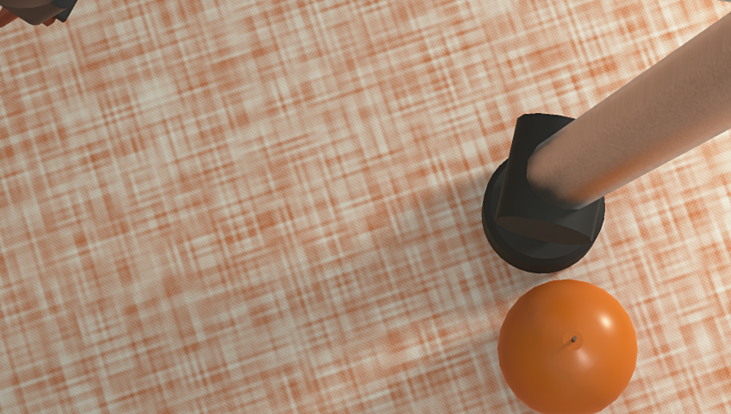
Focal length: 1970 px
Which one's nearer, the spot at column 592, row 166 or the spot at column 645, row 178?
the spot at column 592, row 166
What's the range from the camera to the spot at column 325, row 139?
1.251 m
How big is the depth gap between the spot at column 584, row 210 and the spot at column 627, row 120?
0.176 m
What's the range from the camera to the spot at column 563, row 327?
1.149 m
How far apart are the spot at column 584, row 210 and the spot at column 592, row 166 in real space, point to point?
0.105 m
How far into the scene is the spot at column 632, row 139, counting from the camera?
0.940 m
How far are the spot at column 632, row 139 and the spot at column 563, row 327 from each other?
0.233 m
